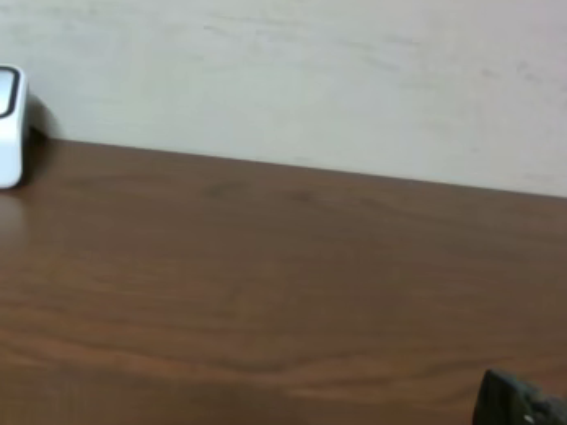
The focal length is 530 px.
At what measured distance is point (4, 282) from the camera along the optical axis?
1.150 feet

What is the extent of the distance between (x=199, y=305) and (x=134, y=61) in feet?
0.960

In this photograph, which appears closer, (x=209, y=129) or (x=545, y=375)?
(x=545, y=375)

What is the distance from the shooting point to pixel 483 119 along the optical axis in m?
0.595

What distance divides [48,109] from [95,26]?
107 millimetres

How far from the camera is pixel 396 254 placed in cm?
48.5

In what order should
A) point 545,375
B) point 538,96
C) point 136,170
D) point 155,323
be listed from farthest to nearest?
point 538,96 > point 136,170 > point 545,375 > point 155,323

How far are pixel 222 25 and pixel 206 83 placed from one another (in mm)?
61

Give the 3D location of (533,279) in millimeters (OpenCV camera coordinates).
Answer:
(212, 58, 491)

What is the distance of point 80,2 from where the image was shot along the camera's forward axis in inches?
19.80

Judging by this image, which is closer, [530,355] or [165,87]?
[530,355]

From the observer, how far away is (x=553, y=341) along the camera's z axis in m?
0.419

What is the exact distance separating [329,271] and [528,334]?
0.150m

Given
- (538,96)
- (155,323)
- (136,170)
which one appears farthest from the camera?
(538,96)

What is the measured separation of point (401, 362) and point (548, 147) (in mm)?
364

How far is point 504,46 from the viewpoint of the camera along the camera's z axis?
55.9 cm

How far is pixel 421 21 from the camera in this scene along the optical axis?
0.541m

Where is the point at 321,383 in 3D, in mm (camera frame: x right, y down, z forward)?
(23, 106, 333)

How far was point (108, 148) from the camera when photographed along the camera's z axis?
1.877 feet

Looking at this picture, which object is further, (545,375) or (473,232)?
(473,232)

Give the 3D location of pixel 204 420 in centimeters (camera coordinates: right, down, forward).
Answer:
(-4.4, 11.7, 28.9)

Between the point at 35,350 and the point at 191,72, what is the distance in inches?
13.36

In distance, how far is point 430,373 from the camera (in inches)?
14.22
